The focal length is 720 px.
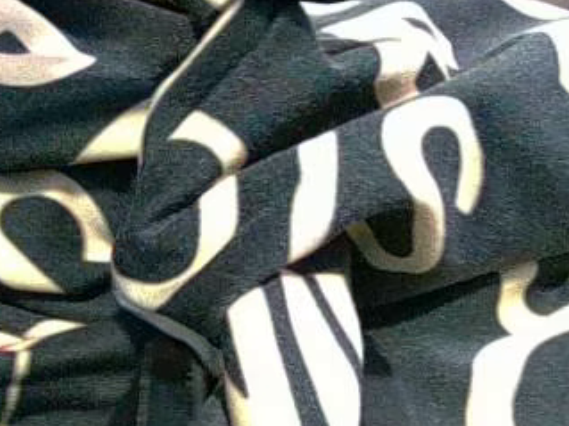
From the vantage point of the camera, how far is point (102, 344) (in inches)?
3.85

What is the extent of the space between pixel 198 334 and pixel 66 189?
0.115 feet

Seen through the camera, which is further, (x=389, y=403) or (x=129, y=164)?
(x=129, y=164)

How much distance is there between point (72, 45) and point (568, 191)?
7.5cm

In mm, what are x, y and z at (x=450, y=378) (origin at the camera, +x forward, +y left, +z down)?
(102, -22, 22)

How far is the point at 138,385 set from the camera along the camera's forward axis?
0.276ft

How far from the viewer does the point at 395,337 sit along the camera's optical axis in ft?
0.352

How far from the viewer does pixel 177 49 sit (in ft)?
0.387

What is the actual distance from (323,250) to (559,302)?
39mm

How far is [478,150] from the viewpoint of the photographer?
0.331ft

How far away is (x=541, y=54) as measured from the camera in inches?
4.40

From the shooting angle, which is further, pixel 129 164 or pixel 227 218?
pixel 129 164

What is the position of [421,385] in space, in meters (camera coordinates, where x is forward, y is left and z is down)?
(0.102, -0.018, 0.024)

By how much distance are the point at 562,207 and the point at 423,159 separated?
0.024 meters

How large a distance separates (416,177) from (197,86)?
0.031 metres

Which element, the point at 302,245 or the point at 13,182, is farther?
the point at 13,182

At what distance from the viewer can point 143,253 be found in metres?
0.089

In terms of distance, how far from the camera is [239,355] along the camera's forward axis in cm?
8.1

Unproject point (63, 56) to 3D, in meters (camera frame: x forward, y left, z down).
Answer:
(0.108, 0.034, -0.024)

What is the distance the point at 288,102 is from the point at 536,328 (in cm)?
4.6

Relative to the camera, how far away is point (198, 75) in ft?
0.326
